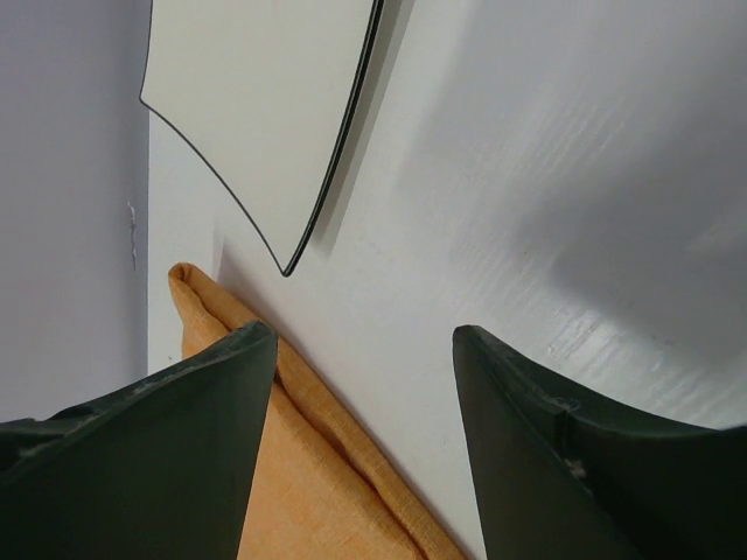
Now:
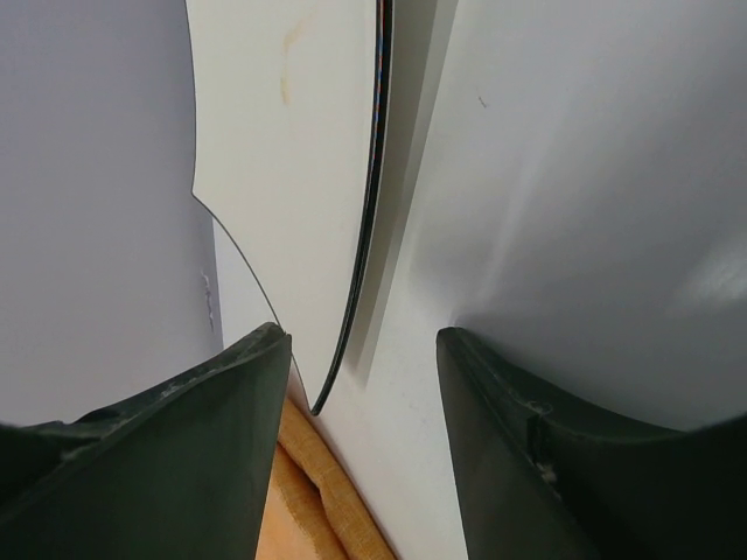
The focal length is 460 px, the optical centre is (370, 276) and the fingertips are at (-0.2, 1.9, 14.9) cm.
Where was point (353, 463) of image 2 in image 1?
[310, 338]
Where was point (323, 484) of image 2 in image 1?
[281, 362]
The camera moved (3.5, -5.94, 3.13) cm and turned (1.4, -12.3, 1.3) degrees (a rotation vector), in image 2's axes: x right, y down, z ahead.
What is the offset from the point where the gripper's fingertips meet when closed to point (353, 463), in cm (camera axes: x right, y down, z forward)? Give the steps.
Match in image 1: (310, 338)
Lens distortion: small
With the camera's turn undone = (310, 338) rotated by (-1.4, 12.3, -1.3) degrees = (411, 349)
Disparity in y = 349 - 463 = -114 px
Pixels from centre = 349 - 276 = 73 px
Depth = (focal length × move down - pixels from centre × move ahead) / disparity = (460 × (-5.94) - 73 × 3.13) / (-114) = (-2732.4 - 228.49) / (-114) = -2960.89 / (-114) = 26.0 cm
Right of the camera = (x - centre x) × depth / focal length = (353 - 370) × 26.0 / 460 = -1.0 cm
Down from the camera = (y - centre y) × depth / focal length = (463 - 276) × 26.0 / 460 = 10.6 cm
Offset = (right, down, depth) - fingertips = (-1.0, 10.6, 26.0) - (-0.2, 1.9, 14.9) = (-0.8, 8.7, 11.1) cm
Is that point where the fingertips would close? no
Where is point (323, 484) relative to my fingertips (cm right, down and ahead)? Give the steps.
Match in image 1: (281, 362)
Lens distortion: small
With the camera's turn undone = (281, 362) rotated by (-1.4, 12.3, -1.3) degrees = (383, 373)
Disparity in y = 373 - 484 = -111 px
Pixels from centre = 373 - 276 = 97 px
Depth = (focal length × move down - pixels from centre × move ahead) / disparity = (460 × (-5.94) - 97 × 3.13) / (-111) = (-2732.4 - 303.61) / (-111) = -3036.01 / (-111) = 27.4 cm
Right of the camera ≈ -2.8 cm
Down from the camera ≈ 12.5 cm
Offset = (right, down, depth) - fingertips = (-2.8, 12.5, 27.4) - (-0.2, 1.9, 14.9) = (-2.6, 10.6, 12.5) cm
Is that point where the fingertips would close? no
